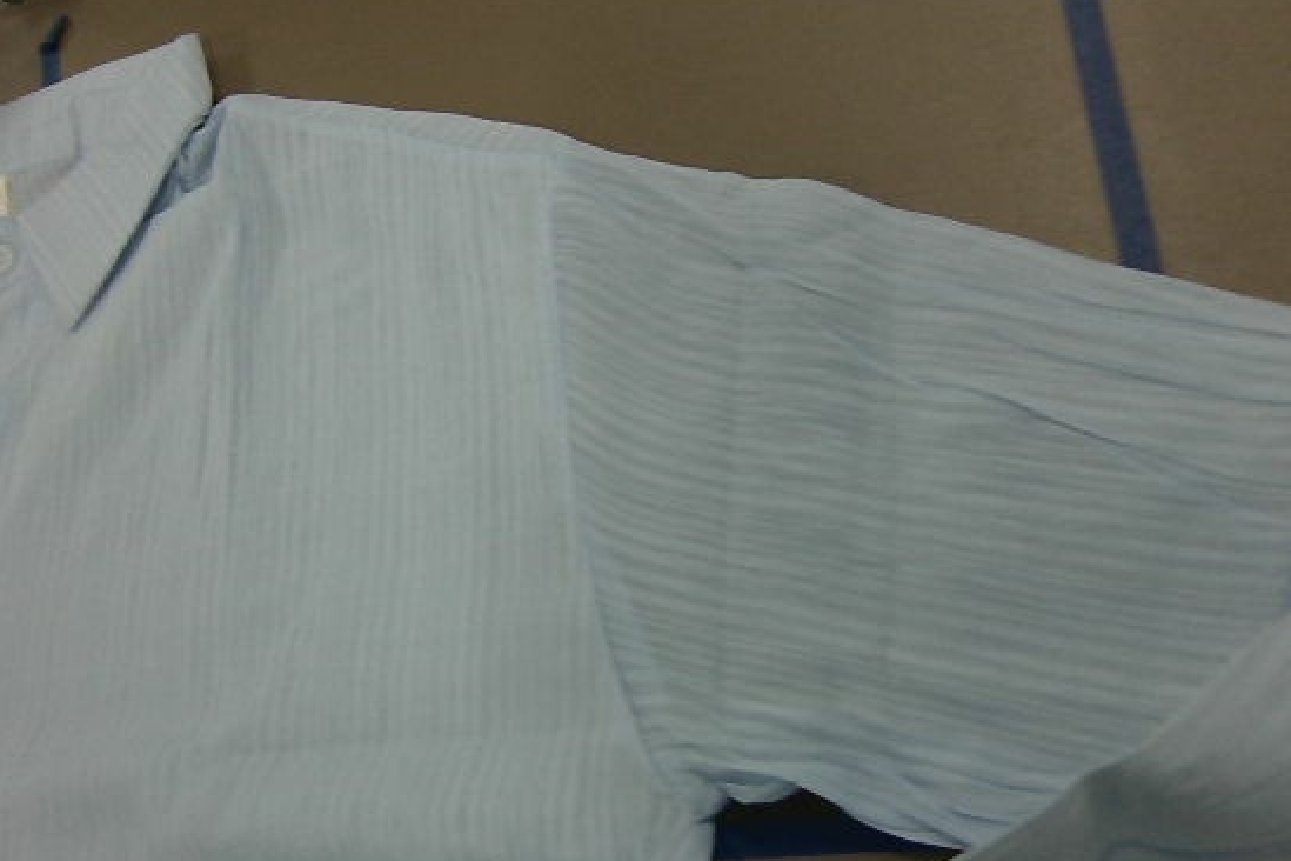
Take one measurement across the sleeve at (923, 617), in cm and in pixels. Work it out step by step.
True size ≈ 16.4 cm
Edges: (886, 829), (992, 234)
Apparent size = √((992 - 886)² + (829 - 234)²) = 604 px
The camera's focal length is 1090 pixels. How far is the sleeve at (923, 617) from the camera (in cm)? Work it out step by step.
Distance from the camera = focal length · true size / apparent size = 1090 · 16.4 / 604 = 29.6 cm
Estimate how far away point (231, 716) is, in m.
0.334
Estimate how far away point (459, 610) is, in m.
0.322
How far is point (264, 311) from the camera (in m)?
0.387
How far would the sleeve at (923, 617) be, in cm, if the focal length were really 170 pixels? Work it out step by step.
Distance from the camera = focal length · true size / apparent size = 170 · 16.4 / 604 = 4.6 cm
